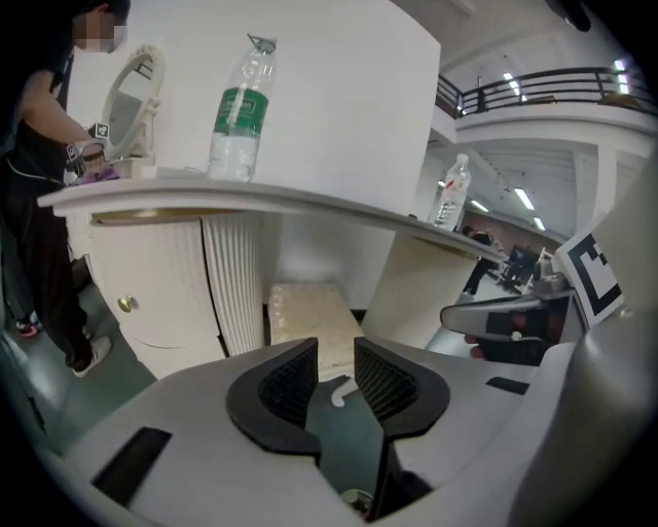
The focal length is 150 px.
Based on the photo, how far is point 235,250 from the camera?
0.26 m

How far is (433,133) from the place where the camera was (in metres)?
1.99

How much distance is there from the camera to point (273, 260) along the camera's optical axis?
2.406ft

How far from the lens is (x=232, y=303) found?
0.28 m

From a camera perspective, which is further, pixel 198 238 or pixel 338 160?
pixel 338 160

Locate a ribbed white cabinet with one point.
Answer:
[154, 297]

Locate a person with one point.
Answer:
(42, 207)

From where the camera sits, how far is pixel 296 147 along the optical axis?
21.92 inches

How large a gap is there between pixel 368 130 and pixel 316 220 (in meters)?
0.49

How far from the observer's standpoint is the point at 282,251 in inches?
28.47

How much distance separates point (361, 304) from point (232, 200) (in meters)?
0.94

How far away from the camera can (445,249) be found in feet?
1.04

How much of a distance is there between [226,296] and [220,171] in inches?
8.98

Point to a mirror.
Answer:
(129, 99)

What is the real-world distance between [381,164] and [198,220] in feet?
2.50

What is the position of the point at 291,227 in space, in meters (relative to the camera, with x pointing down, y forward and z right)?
(-0.163, 0.686, -0.196)

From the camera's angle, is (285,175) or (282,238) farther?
(282,238)

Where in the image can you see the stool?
(308,322)

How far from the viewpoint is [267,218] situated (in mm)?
649

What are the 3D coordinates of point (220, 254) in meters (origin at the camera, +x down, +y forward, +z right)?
(-0.015, 0.220, -0.185)

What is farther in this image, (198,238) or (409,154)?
(409,154)
